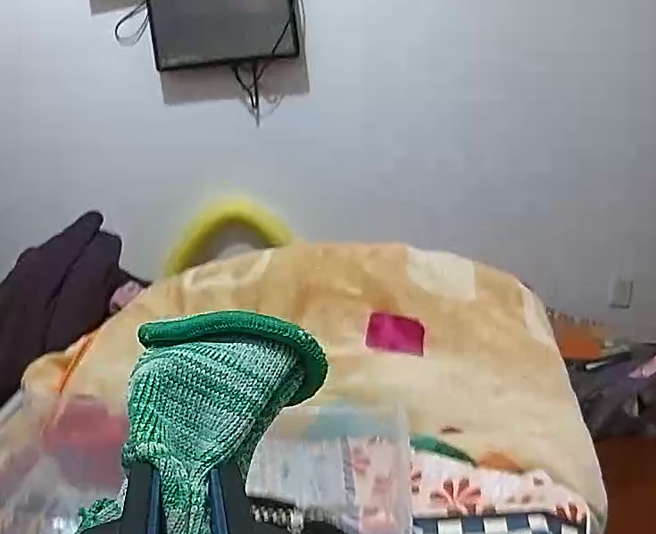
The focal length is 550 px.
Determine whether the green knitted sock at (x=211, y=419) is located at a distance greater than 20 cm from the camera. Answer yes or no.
No.
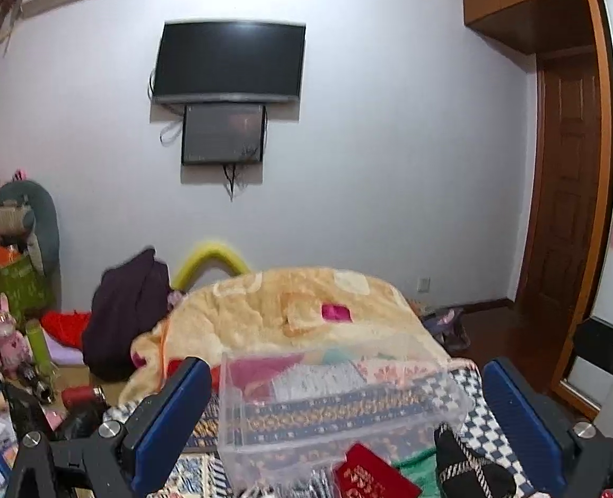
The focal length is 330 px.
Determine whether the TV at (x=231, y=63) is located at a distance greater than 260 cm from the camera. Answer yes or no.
No.
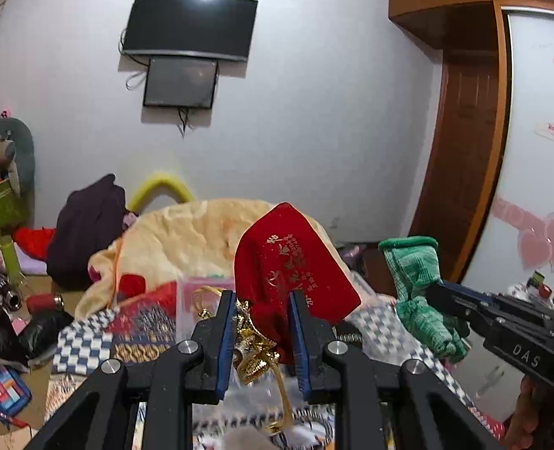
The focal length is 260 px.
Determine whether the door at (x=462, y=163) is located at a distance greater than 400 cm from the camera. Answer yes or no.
No.
